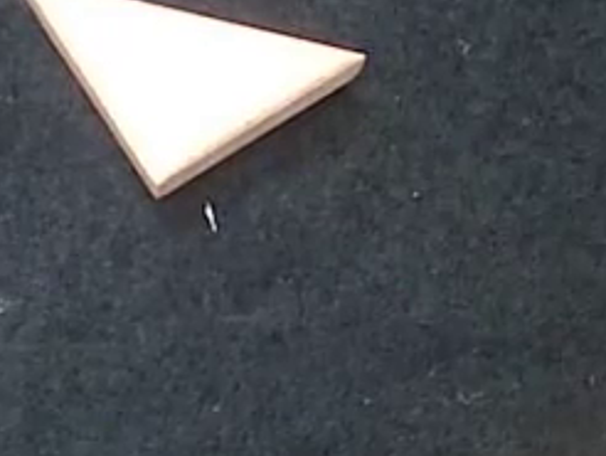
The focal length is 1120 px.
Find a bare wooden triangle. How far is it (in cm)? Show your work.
Position in the image: (190, 67)
Opposite edges: (150, 192), (193, 12)
Apparent size = sqrt((193 - 150)**2 + (192 - 12)**2) = 185 px
Real size ~ 2.6 cm
Distance = focal length * real size / apparent size = 1120 * 2.6 / 185 = 15.7 cm
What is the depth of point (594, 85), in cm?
16.8
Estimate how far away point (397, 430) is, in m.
0.160
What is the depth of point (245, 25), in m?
0.165
